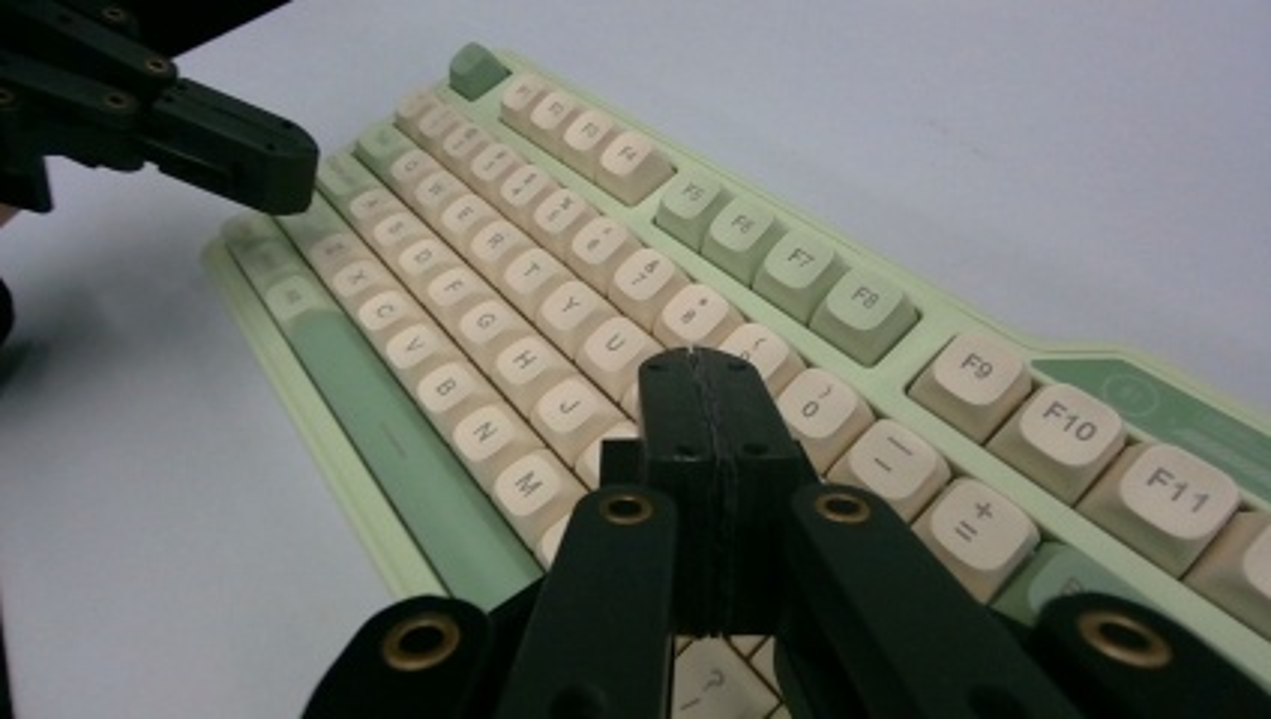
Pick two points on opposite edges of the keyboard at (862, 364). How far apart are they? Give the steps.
Physical span ≈ 26.4 cm
Endpoints: (230, 301), (1220, 400)
Apparent span = sqrt((1220 - 230)^2 + (400 - 301)^2) = 995 px
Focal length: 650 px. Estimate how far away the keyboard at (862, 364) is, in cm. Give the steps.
Distance = focal length * physical span / apparent span = 650 * 26.4 / 995 = 17.2 cm
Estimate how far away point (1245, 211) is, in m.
0.187
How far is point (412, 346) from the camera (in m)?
0.176
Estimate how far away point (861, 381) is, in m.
0.146
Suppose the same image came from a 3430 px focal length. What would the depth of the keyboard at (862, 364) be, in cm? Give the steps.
Distance = focal length * physical span / apparent span = 3430 * 26.4 / 995 = 91.0 cm
